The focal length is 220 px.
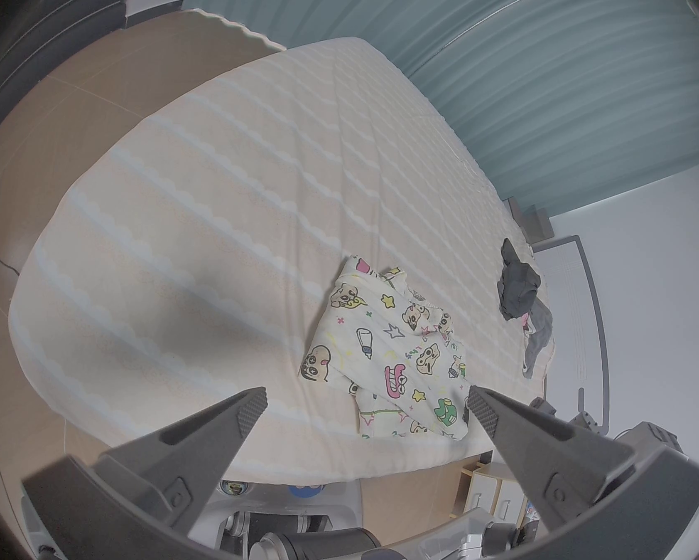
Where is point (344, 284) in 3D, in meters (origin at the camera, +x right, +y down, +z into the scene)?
(-0.007, 0.006, 0.280)

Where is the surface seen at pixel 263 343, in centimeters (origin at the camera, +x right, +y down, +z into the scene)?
(-9.8, 7.0, 23.0)

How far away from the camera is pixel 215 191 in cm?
23.9

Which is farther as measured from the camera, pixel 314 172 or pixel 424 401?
pixel 314 172

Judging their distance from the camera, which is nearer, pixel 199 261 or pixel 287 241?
pixel 199 261

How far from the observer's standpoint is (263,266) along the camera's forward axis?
25.4cm

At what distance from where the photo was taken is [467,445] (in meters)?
0.41

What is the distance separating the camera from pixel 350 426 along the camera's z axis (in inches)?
10.28

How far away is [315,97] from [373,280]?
428 mm

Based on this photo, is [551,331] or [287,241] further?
[551,331]

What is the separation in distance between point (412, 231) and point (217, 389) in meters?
0.44

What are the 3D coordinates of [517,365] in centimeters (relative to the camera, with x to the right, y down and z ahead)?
(70.6, 36.4, 71.7)

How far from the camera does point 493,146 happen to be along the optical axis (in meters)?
1.18

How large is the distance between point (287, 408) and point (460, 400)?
0.27m

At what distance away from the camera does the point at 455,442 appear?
0.39 m

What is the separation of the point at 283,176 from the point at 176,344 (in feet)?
0.85

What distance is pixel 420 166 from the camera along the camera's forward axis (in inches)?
22.85

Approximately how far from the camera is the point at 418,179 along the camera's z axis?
545mm

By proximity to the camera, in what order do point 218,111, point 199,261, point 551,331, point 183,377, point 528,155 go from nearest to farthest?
point 183,377
point 199,261
point 218,111
point 551,331
point 528,155

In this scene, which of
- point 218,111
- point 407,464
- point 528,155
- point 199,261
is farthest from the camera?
point 528,155

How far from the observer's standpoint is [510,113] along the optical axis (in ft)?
3.06

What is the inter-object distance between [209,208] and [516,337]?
3.547 feet

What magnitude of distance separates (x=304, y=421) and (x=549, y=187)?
219.9cm
